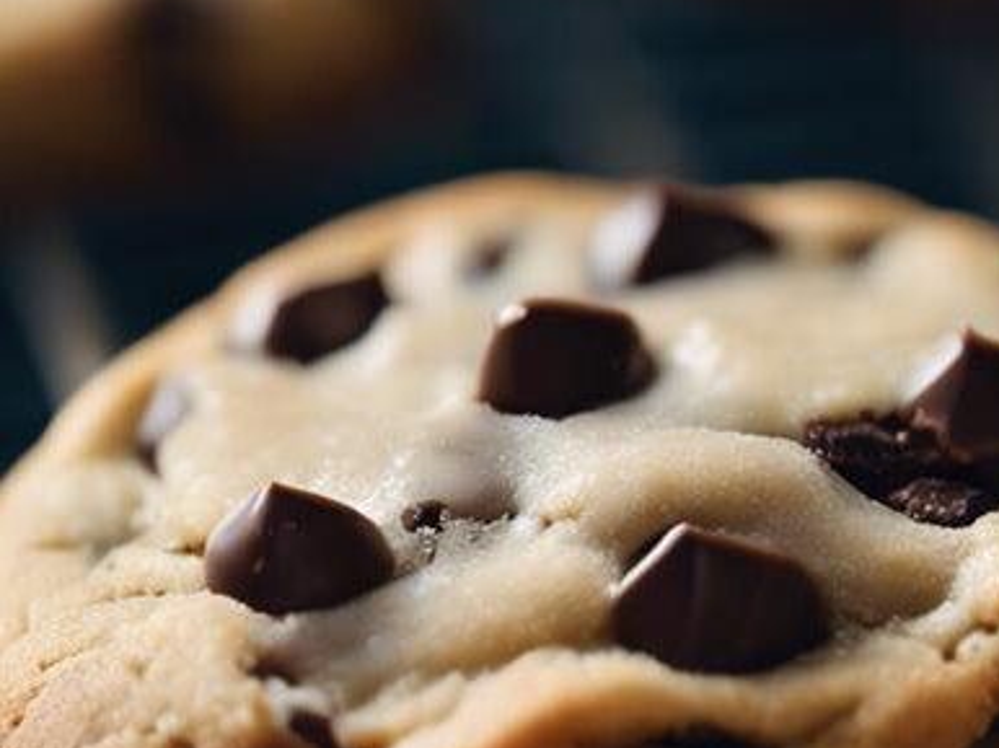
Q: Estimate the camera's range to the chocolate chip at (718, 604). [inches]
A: Approx. 8.7 in
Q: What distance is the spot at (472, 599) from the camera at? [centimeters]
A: Approx. 22.5 cm
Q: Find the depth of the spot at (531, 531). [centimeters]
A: Approx. 23.0 cm
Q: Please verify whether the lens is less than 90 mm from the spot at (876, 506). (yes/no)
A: No
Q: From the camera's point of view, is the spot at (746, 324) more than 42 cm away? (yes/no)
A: No
